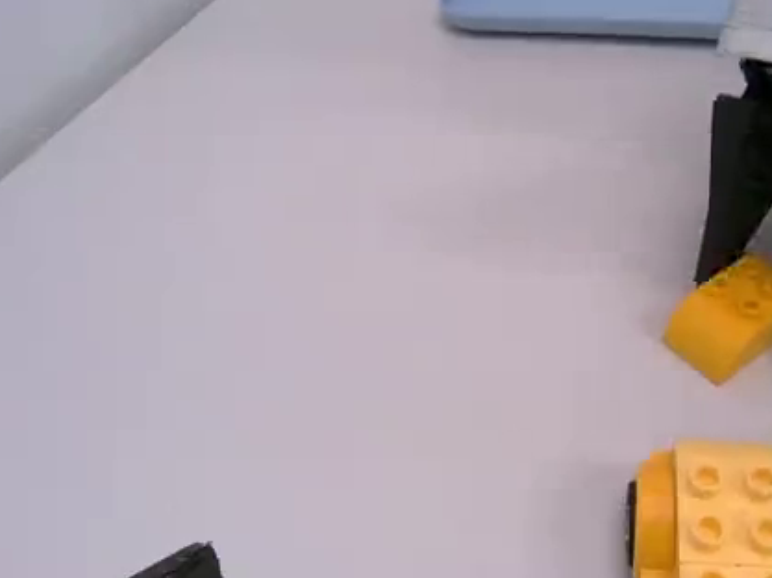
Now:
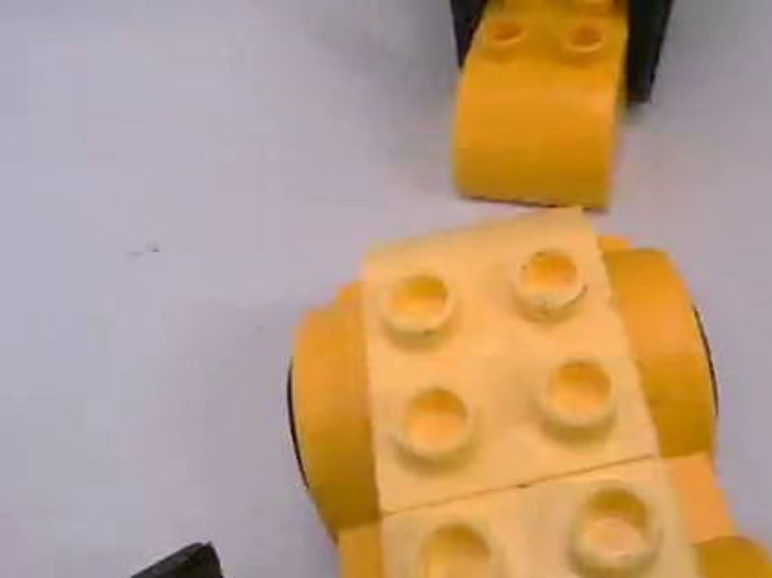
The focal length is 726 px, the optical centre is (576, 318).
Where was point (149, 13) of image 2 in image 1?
[455, 289]
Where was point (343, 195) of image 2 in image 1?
[598, 415]
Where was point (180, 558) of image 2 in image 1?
on the gripper
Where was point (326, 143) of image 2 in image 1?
[582, 382]
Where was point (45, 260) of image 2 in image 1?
[435, 450]
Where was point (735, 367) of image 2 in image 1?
out of view
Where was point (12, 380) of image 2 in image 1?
[435, 521]
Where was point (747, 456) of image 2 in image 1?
out of view
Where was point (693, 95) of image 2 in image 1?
out of view
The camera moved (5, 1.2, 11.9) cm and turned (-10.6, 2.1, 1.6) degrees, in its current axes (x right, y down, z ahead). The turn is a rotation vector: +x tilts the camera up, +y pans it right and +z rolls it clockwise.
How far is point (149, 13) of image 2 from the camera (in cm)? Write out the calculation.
Same point in image 1: (455, 289)
Lens distortion: small
Without the rotation = (455, 289) rotated by (10.6, -2.1, -1.6) degrees = (421, 155)
Parallax in x = 421 - 149 = 272 px
Pixels from centre = 421 - 576 = -155 px
Depth = (focal length * move right - pixels from centre * move ahead) / parallax = (726 * 5 - (-155) * 11.9) / 272 = (3630 - (-1844.5)) / 272 = 5474.5 / 272 = 20.1 cm
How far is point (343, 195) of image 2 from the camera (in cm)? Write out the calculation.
Same point in image 1: (598, 415)
Lens distortion: small
Without the rotation = (598, 415) rotated by (10.6, -2.1, -1.6) degrees = (572, 280)
Parallax in x = 572 - 343 = 229 px
Pixels from centre = 572 - 576 = -4 px
Depth = (focal length * move right - pixels from centre * move ahead) / parallax = (726 * 5 - (-4) * 11.9) / 229 = (3630 - (-47.6)) / 229 = 3677.6 / 229 = 16.1 cm
